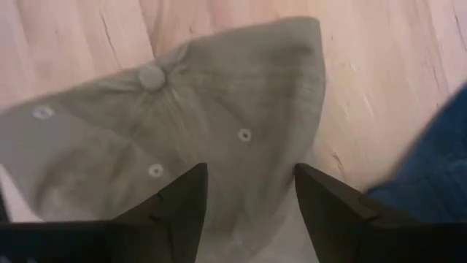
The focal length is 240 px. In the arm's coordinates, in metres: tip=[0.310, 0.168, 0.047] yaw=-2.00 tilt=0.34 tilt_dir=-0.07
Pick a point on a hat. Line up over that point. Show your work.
Hat: pixel (182, 125)
Spot straight below the gripper: (256, 160)
Error right in the picture: about -0.049 m
Error up in the picture: about 0.021 m
Picture right, in the arm's axes = (cos(yaw), sin(yaw)) = (cos(-2.00), sin(-2.00)) = (-0.416, -0.909)
Picture up, in the arm's axes = (-sin(yaw), cos(yaw)) = (0.909, -0.416)
Move = error right * picture right + error up * picture up = -0.049 * (-0.416, -0.909) + 0.021 * (0.909, -0.416) = (0.039, 0.036) m
New position = tip + move = (0.310, 0.168) + (0.039, 0.036) = (0.349, 0.204) m
Length of the move = sqrt(0.039^2 + 0.036^2) = 0.053 m
Lined up to begin with (within 0.02 m)? 0.053 >= 0.02, so no
